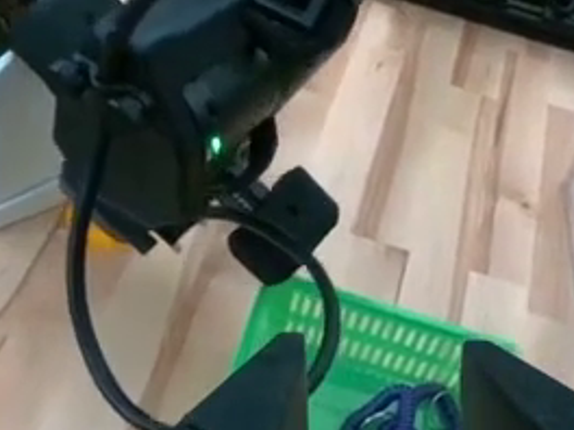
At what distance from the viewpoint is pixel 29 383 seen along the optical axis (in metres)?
0.408

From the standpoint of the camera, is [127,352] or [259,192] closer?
[259,192]

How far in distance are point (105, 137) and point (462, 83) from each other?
1.361ft

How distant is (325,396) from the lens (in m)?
0.421

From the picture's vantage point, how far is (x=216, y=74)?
0.245 meters

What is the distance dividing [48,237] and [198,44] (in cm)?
26.9

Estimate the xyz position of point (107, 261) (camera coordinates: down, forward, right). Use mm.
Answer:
(30, 460, -114)

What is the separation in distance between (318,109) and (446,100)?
0.111 metres

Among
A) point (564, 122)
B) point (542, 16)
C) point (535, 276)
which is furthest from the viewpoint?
point (542, 16)

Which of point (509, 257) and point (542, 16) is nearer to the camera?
point (509, 257)

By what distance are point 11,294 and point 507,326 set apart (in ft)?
1.042

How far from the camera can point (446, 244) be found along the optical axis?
1.631ft

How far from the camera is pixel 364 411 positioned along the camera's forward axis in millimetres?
406

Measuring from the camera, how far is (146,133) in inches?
9.49

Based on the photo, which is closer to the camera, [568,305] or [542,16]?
[568,305]

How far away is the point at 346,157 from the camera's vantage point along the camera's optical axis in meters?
0.536

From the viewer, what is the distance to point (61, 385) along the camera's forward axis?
1.341ft

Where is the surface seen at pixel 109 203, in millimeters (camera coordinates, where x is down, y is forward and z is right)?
(-5, 304, -74)

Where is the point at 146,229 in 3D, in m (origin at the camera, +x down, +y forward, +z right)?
(0.006, 0.311, -0.060)

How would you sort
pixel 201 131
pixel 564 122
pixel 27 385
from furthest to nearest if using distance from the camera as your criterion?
pixel 564 122 → pixel 27 385 → pixel 201 131

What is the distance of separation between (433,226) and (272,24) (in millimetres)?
285

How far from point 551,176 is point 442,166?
89mm

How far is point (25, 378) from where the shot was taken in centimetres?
40.8
